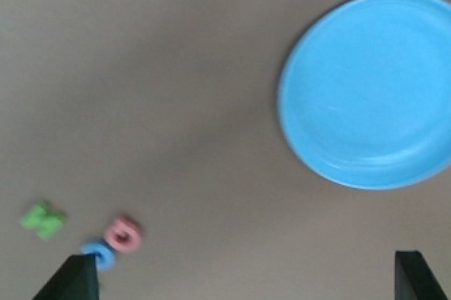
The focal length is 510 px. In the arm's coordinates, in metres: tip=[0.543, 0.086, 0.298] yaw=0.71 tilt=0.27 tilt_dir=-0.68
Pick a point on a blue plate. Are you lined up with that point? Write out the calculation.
Blue plate: at (387, 90)
Spot straight below the gripper: (246, 18)
Offset right in the image ≈ 0.132 m
Offset up in the image ≈ -0.074 m
Image right, in the arm's axes = (cos(yaw), sin(yaw)) = (cos(0.71), sin(0.71)) = (0.758, 0.652)
Image up, in the arm's axes = (-sin(yaw), cos(yaw)) = (-0.652, 0.758)
Move = offset right · image right + offset up · image up = 0.132 · (0.758, 0.652) + (-0.074) · (-0.652, 0.758) = (0.148, 0.030) m
Target = tip + move = (0.543, 0.086) + (0.148, 0.030) = (0.691, 0.116) m
Length of the move = √(0.148² + 0.030²) = 0.151 m
Lined up (within 0.02 m)? 0.151 ≥ 0.02, so no
